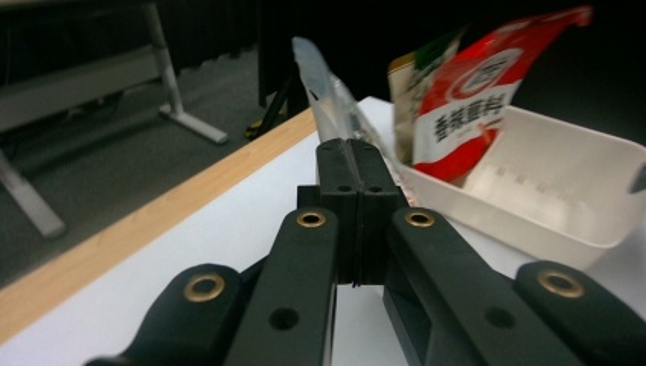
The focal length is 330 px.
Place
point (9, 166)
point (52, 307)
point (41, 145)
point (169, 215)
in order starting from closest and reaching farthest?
point (52, 307), point (169, 215), point (9, 166), point (41, 145)

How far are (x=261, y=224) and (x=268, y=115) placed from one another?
4.179 ft

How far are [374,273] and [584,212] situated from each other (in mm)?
410

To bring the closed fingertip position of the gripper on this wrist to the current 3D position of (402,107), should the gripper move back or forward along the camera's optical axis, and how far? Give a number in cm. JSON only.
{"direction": "forward", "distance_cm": 23.8}

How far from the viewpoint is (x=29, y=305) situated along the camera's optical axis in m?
0.29

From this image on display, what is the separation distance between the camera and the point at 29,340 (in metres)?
0.26

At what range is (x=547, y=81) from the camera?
2.322ft

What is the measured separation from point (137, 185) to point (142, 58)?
61.7 cm

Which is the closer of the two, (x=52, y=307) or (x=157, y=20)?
(x=52, y=307)

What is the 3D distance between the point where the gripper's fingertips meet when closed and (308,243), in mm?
44

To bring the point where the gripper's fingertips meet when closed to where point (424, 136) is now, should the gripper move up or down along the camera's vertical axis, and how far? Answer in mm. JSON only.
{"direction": "up", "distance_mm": 44}

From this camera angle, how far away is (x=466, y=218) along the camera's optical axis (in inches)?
14.31

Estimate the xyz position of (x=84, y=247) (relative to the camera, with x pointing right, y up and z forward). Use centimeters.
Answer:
(-25.8, -6.9, 35.5)

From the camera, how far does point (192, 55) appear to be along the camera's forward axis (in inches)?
89.70

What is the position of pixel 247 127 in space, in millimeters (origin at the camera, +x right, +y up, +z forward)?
(-408, 306, 1796)

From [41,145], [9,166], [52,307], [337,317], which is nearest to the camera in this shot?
[337,317]

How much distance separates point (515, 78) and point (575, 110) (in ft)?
1.47

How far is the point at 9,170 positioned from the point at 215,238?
1.46m

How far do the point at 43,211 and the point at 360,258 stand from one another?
61.40 inches

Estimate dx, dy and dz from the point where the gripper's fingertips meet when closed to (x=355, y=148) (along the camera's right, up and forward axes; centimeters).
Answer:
(0.7, 0.8, 0.9)

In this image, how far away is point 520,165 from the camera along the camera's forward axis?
1.396 feet

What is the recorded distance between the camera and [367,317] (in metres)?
0.27

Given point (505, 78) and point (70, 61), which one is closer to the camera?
point (505, 78)

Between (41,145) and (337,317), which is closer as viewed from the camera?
(337,317)

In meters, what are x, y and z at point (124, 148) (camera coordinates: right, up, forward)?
(-0.969, 0.171, 1.603)

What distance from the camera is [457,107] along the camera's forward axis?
1.158ft

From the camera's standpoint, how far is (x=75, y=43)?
5.220 ft
